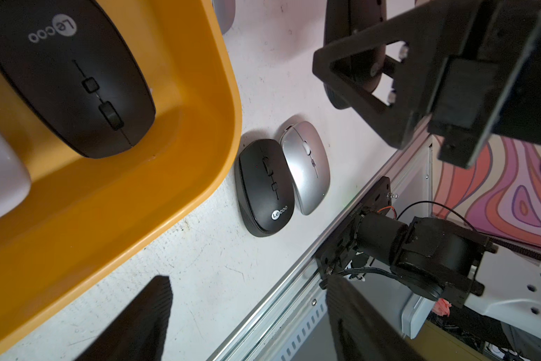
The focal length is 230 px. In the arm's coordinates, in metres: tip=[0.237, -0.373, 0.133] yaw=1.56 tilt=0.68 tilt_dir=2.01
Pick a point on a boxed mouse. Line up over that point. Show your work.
Boxed mouse: pixel (66, 67)
Going straight down, the gripper lands at: (160, 201)
Error right in the picture ~ -0.049 m
Error up in the picture ~ 0.086 m
Picture right, in the arm's axes = (cos(yaw), sin(yaw)) = (cos(1.56), sin(1.56)) = (0.011, 1.000)
Picture up, in the arm's axes = (-sin(yaw), cos(yaw)) = (-1.000, 0.011)
Move = error right * picture right + error up * picture up = -0.049 * (0.011, 1.000) + 0.086 * (-1.000, 0.011) = (-0.087, -0.048) m
New position = tip + move = (0.237, -0.373) + (-0.087, -0.048) = (0.150, -0.421) m
Distance to move = sqrt((-0.087)**2 + (-0.048)**2) = 0.099 m
Lined up to begin with (within 0.02 m)? 0.099 >= 0.02, so no
